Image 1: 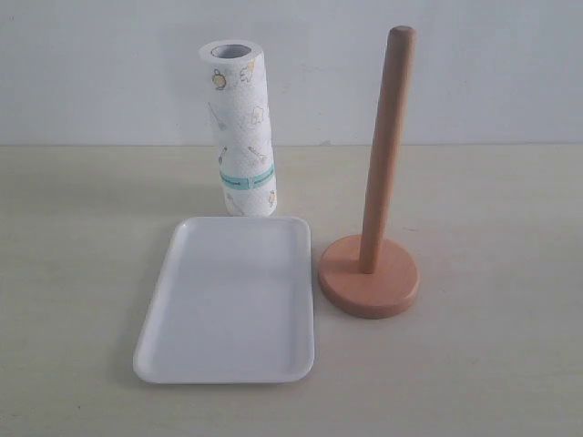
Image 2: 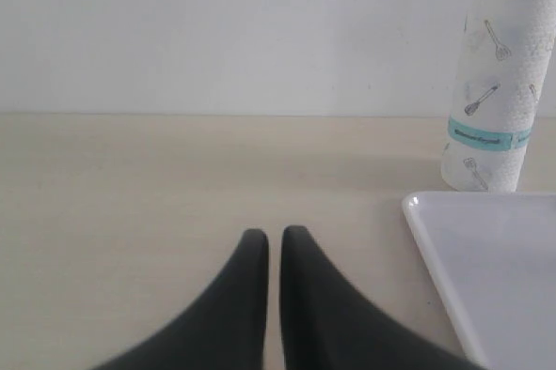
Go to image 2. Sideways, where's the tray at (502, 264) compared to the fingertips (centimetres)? right: 19.7
